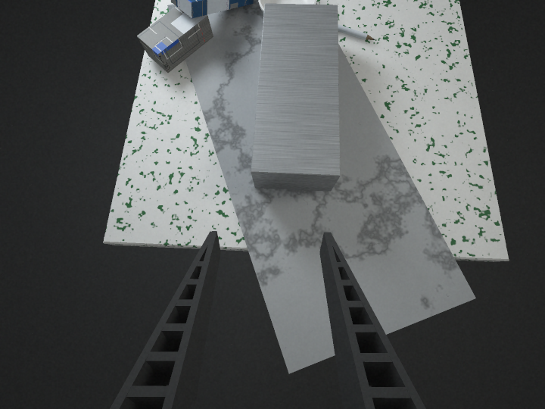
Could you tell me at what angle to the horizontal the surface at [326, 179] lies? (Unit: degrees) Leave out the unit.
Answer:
90
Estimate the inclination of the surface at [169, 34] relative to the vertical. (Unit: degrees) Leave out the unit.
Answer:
90
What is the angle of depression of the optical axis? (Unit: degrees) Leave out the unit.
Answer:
75
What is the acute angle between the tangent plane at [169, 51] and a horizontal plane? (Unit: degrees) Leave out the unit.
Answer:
90
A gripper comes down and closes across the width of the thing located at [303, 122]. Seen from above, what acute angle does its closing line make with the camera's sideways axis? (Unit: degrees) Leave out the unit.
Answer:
8
